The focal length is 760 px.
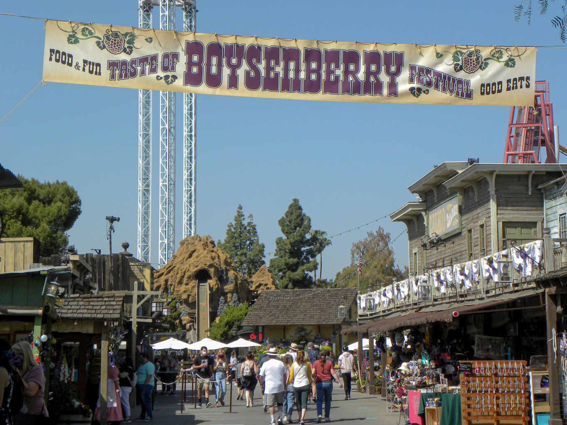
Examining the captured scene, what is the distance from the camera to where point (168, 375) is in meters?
33.4

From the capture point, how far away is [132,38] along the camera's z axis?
36.9ft

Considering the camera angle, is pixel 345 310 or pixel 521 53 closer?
pixel 521 53

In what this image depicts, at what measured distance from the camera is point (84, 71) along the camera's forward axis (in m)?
11.2

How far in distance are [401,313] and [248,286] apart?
4646 centimetres

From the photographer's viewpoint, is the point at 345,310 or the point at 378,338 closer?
the point at 378,338

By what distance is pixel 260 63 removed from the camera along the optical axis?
1134 centimetres

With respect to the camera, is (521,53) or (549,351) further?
(549,351)

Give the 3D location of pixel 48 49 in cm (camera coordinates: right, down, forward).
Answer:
(-341, -236, 1098)

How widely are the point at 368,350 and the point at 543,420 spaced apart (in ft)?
68.3

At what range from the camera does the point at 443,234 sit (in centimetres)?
3034

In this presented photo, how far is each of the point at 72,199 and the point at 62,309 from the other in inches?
1668

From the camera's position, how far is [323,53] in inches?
450

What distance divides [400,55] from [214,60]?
114 inches

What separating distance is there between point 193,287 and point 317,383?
49.2m

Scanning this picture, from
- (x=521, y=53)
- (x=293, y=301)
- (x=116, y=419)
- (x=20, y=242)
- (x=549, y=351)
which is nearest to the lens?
(x=521, y=53)

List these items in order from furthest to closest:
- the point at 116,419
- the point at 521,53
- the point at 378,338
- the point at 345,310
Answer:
the point at 345,310
the point at 378,338
the point at 116,419
the point at 521,53

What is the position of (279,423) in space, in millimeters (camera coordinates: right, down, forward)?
(-94, 4908, 17658)

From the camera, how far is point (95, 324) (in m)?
17.3

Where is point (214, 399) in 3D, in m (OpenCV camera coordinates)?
(-2.64, 7.13, 28.97)

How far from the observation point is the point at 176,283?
66.7 m

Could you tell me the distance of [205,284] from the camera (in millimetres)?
66585

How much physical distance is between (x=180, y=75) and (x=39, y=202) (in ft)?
155
